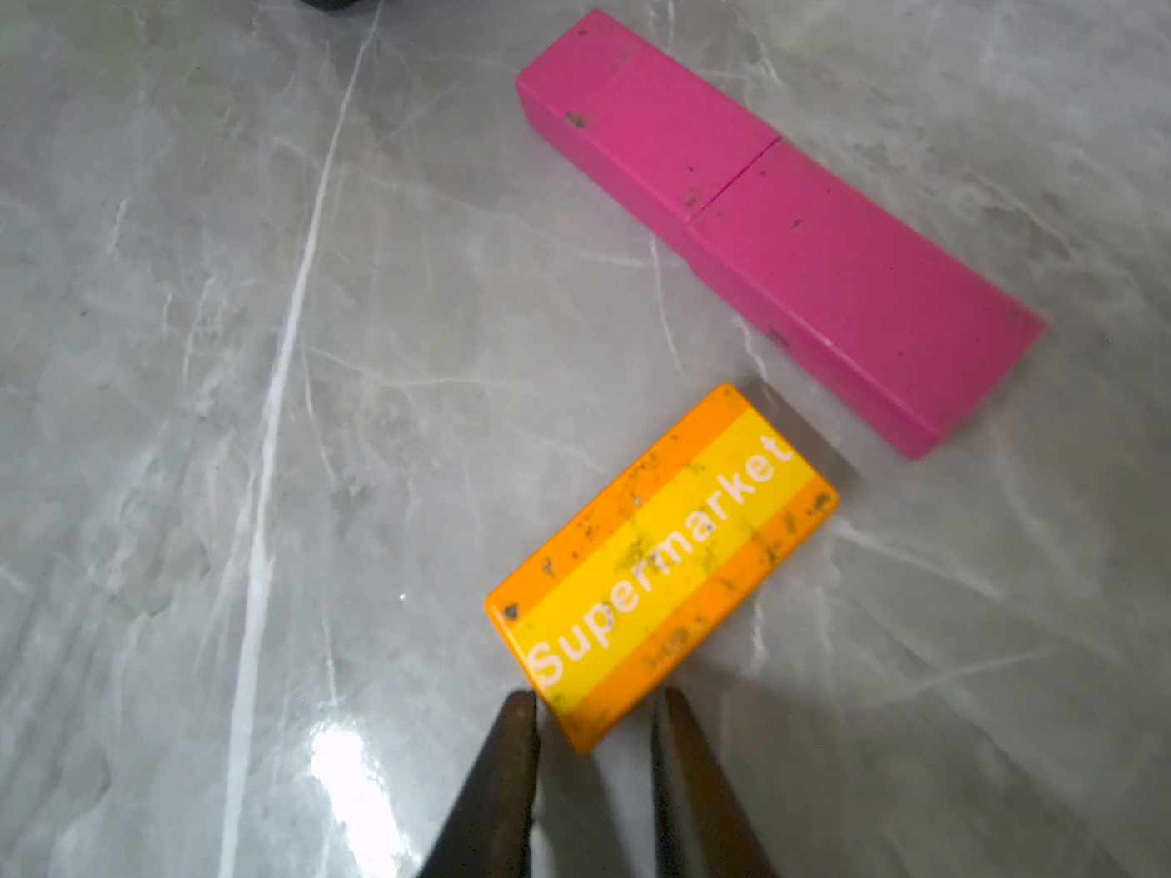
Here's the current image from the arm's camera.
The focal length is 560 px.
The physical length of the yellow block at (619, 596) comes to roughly 5.6 centimeters.
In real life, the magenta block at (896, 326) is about 11.8 centimeters long.
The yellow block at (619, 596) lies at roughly 9.3 centimeters from the camera.
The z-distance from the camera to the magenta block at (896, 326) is 10.1 centimeters.
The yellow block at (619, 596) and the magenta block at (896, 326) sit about 6.6 centimeters from each other.
